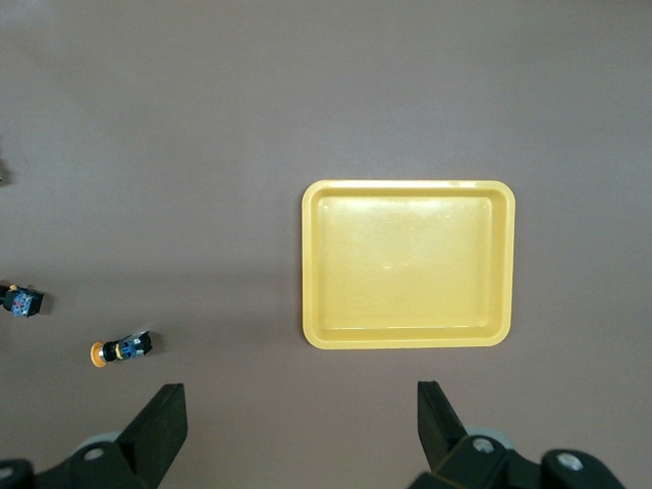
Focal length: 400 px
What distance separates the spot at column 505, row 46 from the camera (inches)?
24.2 inches, roughly.
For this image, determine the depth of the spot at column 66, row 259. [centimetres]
Somewhere near 61.8 centimetres.
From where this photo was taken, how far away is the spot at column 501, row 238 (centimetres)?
I'd estimate 62.6 centimetres.
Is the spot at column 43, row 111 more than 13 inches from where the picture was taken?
yes
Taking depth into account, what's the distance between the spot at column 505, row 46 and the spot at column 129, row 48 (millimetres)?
Approximately 582 millimetres.
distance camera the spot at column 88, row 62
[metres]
The spot at column 88, row 62 sits about 0.593 metres away.
